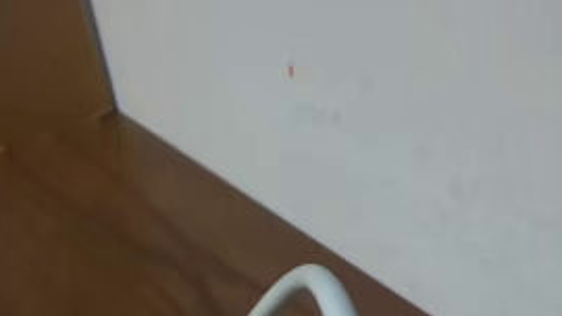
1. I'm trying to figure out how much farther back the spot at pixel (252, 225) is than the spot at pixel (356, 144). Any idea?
~5.8 inches
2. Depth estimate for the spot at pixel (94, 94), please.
~33.9 inches
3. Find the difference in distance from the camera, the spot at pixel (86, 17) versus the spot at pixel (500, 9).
~17.4 inches
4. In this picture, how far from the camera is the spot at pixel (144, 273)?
~25.0 inches
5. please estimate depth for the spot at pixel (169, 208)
~28.3 inches
